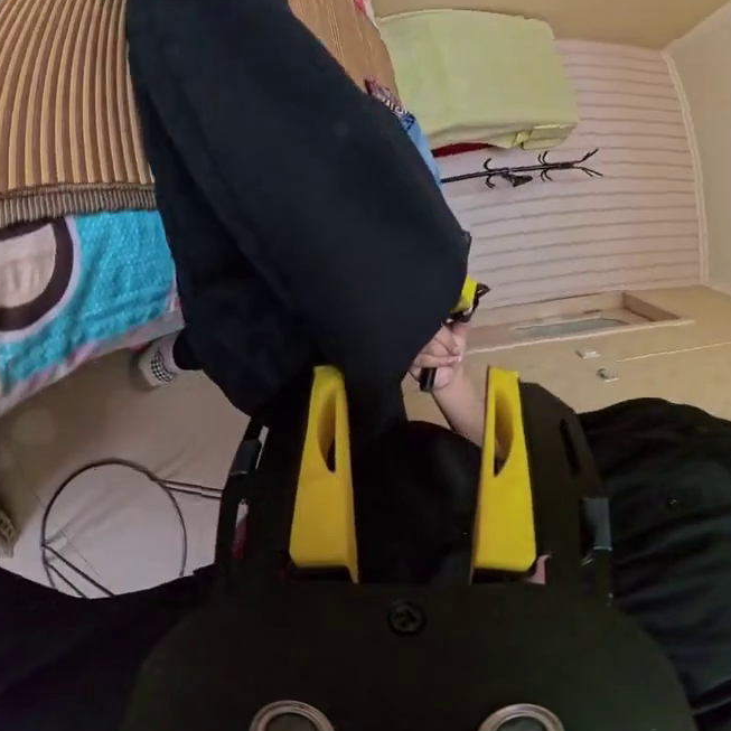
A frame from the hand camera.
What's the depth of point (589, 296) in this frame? 7.1 ft
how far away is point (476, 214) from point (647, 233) 4.9 ft
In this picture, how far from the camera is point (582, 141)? 5.4 ft
